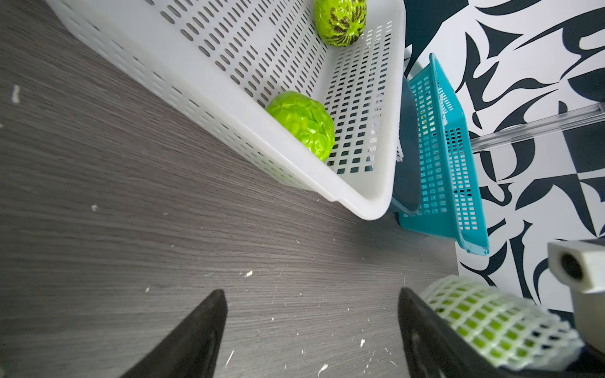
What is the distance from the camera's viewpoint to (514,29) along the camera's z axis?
0.42 meters

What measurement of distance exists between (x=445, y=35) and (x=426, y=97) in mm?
174

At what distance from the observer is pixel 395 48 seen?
0.26m

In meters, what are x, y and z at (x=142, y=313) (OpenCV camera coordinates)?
(-0.101, 0.073, 0.138)

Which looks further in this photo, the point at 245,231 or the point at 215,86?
the point at 245,231

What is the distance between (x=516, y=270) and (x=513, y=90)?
1.533 ft

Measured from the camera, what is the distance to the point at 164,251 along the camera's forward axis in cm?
15.1

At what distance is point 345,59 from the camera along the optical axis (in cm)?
31.3

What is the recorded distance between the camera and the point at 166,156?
16.0cm

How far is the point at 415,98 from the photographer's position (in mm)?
419

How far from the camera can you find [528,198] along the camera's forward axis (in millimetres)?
612

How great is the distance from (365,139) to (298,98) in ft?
0.26

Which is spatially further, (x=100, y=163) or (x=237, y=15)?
(x=237, y=15)

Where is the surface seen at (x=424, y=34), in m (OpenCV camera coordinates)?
(0.268, -0.319, 0.448)

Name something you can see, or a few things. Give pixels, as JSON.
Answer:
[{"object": "netted fruit", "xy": [491, 321]}]

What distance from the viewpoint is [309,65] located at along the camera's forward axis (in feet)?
0.96

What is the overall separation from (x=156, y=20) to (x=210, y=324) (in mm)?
106

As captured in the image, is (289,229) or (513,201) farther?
(513,201)
